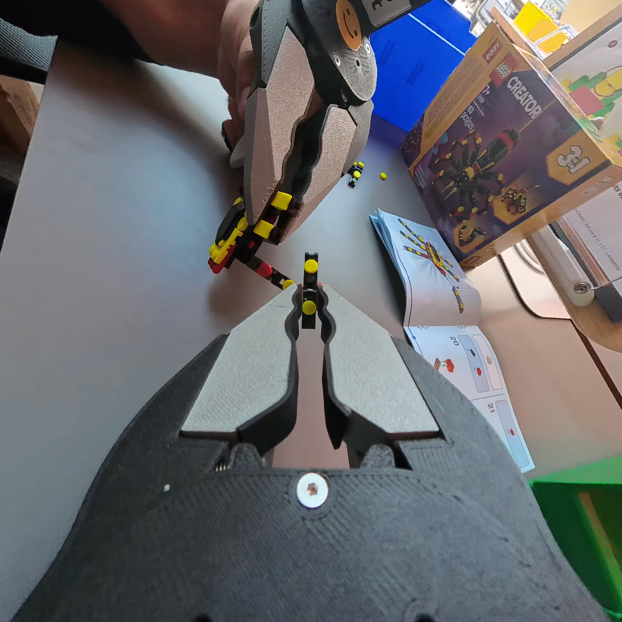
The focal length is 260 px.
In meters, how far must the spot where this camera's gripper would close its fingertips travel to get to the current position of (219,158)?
0.17

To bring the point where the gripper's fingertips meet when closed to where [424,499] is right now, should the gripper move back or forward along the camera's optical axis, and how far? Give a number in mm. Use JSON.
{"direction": "back", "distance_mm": 104}

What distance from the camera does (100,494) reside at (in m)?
0.05

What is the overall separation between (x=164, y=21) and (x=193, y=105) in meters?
0.06

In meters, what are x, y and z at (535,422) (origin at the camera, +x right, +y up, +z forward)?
(0.219, -0.109, 0.254)

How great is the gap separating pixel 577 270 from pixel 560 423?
15.6 centimetres

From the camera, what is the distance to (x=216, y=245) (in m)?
0.16

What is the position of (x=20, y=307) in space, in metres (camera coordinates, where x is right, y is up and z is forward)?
(-0.152, 0.002, 0.136)

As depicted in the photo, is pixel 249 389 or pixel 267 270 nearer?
pixel 249 389

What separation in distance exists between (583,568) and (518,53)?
1.322 feet

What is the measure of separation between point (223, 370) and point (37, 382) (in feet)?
0.38

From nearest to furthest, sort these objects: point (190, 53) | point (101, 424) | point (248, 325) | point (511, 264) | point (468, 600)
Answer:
1. point (468, 600)
2. point (248, 325)
3. point (101, 424)
4. point (190, 53)
5. point (511, 264)

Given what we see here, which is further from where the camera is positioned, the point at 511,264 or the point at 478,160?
the point at 511,264

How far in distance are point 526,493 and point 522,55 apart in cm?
35.8

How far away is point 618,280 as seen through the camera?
0.813 feet

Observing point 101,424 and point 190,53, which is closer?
point 101,424

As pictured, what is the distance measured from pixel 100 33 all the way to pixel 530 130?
14.74 inches

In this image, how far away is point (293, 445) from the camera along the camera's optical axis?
6.32 inches

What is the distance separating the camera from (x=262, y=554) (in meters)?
0.04

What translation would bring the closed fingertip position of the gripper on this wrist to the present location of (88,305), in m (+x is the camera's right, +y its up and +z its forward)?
(-0.126, -0.011, -0.004)

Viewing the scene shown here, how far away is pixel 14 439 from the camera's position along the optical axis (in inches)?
4.59

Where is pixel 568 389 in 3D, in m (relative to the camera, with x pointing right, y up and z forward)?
(0.294, -0.090, 0.298)

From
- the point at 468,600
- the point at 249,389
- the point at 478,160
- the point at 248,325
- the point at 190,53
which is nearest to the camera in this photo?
the point at 468,600

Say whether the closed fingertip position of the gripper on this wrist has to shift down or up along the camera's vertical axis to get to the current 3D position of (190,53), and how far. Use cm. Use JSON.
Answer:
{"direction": "up", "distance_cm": 19.3}

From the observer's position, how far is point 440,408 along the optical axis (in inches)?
2.77

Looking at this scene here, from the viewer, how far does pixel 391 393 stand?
74 mm

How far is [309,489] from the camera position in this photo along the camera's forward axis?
0.05 meters
